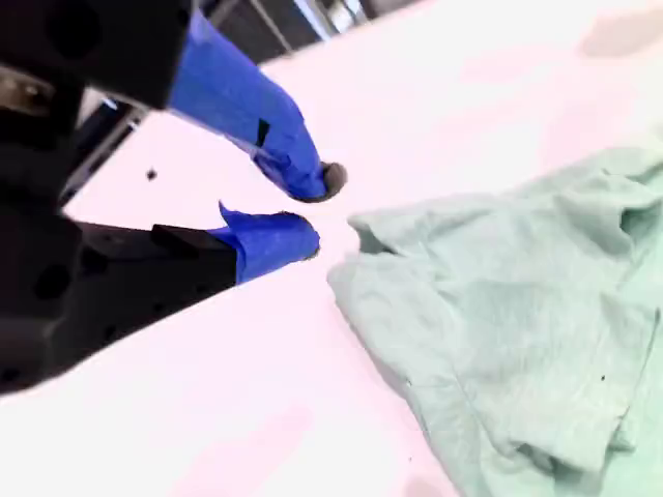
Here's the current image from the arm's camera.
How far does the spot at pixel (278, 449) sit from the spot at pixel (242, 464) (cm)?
Close to 2.5 centimeters.

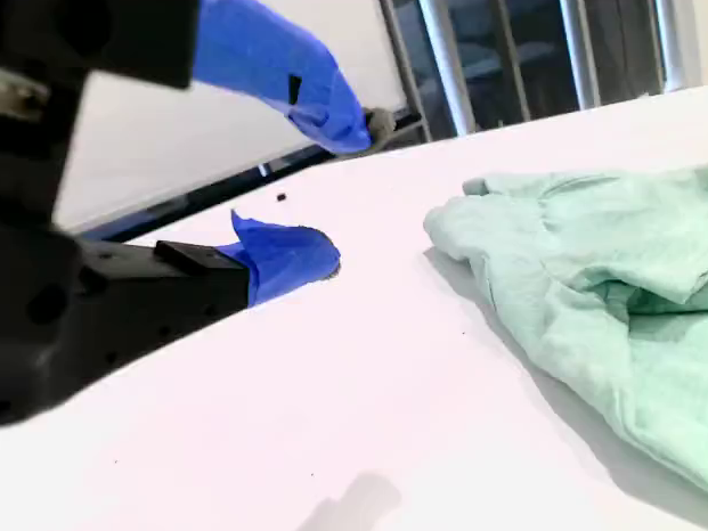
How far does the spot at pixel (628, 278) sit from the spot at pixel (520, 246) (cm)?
Close to 5.4 centimeters.

